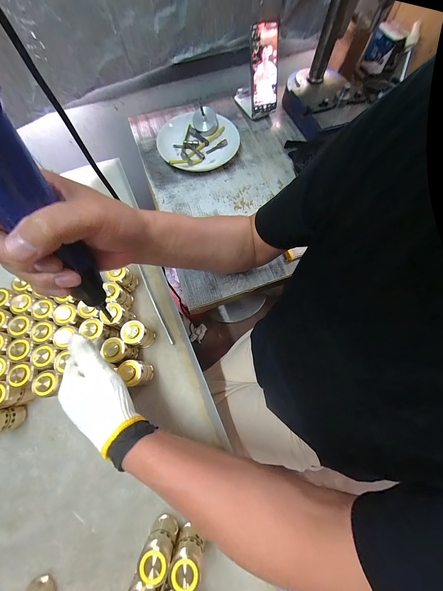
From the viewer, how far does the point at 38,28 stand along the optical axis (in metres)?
0.398

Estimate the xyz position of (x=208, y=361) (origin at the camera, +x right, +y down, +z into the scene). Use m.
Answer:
(-0.069, 0.342, 1.130)

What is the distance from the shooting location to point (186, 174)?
20.83 inches

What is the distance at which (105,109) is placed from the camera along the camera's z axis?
56.8 cm

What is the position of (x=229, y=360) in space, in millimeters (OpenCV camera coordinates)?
(20, 171, 571)

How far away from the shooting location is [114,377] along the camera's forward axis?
28.2 cm

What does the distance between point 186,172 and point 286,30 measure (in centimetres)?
40.5

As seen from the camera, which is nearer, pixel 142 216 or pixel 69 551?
pixel 142 216

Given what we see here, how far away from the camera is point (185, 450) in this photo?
0.253 m

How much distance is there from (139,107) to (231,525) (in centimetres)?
85.3

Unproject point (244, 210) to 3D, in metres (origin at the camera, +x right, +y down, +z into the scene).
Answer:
(0.054, -0.198, 0.508)

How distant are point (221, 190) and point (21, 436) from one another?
611 mm

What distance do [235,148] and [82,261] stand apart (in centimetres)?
49.8

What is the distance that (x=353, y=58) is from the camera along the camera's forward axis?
1.957 ft

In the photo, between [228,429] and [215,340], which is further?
[215,340]

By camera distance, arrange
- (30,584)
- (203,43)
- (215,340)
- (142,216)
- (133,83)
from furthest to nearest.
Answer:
(215,340) > (133,83) > (203,43) > (30,584) > (142,216)

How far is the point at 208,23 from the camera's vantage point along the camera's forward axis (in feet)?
1.504

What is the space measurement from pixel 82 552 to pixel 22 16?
0.871 meters

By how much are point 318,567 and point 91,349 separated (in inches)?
12.34

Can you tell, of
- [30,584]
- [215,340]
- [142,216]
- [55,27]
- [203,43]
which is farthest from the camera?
[215,340]

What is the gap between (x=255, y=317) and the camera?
1198 mm

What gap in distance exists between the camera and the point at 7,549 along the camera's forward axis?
310 millimetres

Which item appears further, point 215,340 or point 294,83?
point 215,340
